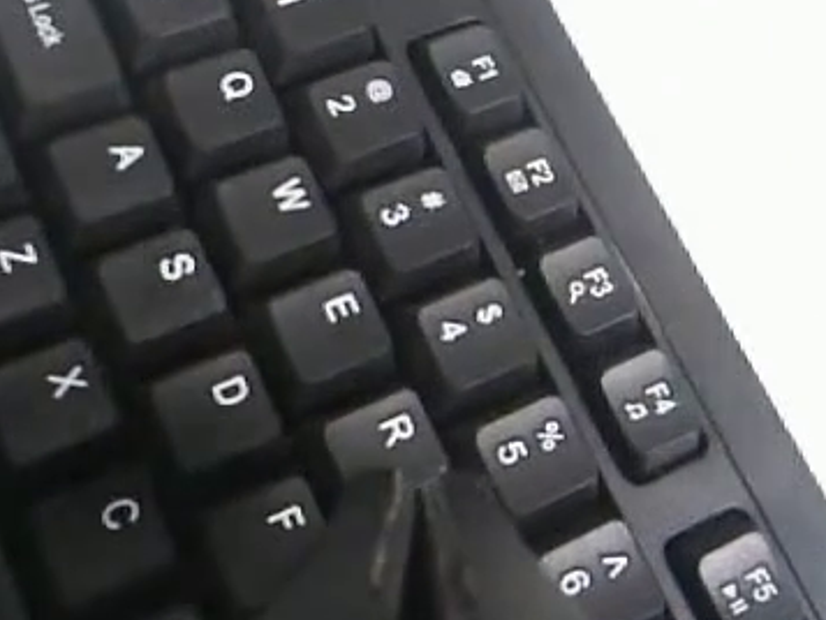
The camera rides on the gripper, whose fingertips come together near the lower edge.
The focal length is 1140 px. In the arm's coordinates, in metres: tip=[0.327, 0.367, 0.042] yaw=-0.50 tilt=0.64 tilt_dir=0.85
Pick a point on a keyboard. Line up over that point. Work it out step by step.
Keyboard: at (112, 218)
Spot straight below the gripper: (370, 612)
Gap right in the picture ~ -0.038 m
Gap up in the picture ~ 0.052 m
Picture right, in the arm's axes = (cos(yaw), sin(yaw)) = (cos(-0.50), sin(-0.50)) = (0.878, -0.479)
Picture up, in the arm's axes = (-sin(yaw), cos(yaw)) = (0.479, 0.878)
Move = gap right * picture right + gap up * picture up = -0.038 * (0.878, -0.479) + 0.052 * (0.479, 0.878) = (-0.008, 0.064) m
Target = tip + move = (0.327, 0.367) + (-0.008, 0.064) = (0.319, 0.431) m
Distance to move = sqrt((-0.008)**2 + 0.064**2) = 0.064 m
Lined up to begin with (within 0.02 m)? 0.064 >= 0.02, so no
